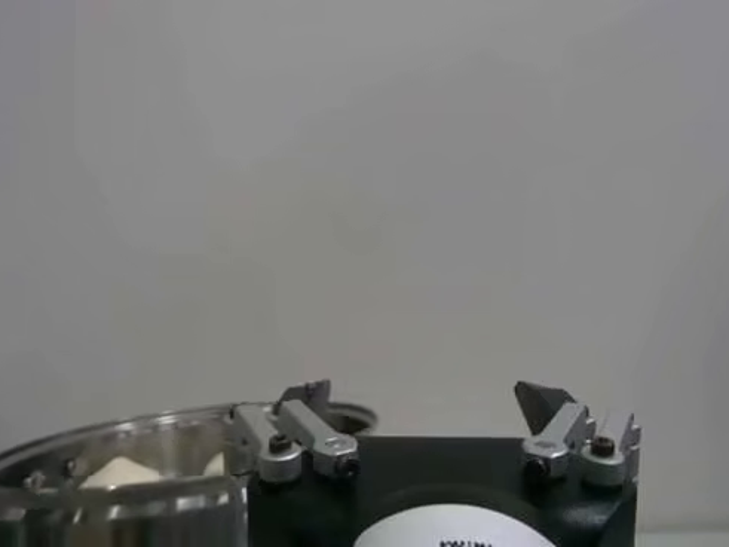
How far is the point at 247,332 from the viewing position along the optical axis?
746mm

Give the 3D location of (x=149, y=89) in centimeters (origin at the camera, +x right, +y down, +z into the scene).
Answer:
(-31.3, -26.8, 73.4)

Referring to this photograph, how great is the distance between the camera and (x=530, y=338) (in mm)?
635

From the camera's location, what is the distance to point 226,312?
75.7 centimetres

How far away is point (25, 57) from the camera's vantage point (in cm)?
76.7

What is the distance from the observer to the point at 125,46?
0.736 meters

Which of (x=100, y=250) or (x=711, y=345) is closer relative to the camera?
(x=711, y=345)

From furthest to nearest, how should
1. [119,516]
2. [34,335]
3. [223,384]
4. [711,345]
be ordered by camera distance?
[34,335], [223,384], [711,345], [119,516]

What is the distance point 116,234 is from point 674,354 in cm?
83.5

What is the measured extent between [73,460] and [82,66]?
0.588 meters

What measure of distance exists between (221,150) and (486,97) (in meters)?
0.378

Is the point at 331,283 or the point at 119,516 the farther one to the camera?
the point at 331,283

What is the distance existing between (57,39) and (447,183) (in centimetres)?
61.8

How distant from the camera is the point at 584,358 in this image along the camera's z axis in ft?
2.023

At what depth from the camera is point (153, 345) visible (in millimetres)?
782

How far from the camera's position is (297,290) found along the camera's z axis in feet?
2.398

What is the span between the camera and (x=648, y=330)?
1.966ft

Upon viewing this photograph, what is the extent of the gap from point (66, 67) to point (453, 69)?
0.575m

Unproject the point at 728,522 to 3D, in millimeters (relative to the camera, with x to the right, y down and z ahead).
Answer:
(462, 316, 577)

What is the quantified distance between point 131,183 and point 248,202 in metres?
0.177

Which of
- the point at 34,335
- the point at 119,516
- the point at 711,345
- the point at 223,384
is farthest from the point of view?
the point at 34,335

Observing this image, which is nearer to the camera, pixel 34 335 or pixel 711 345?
pixel 711 345

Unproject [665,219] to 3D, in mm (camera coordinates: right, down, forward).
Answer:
(391, -70, 599)
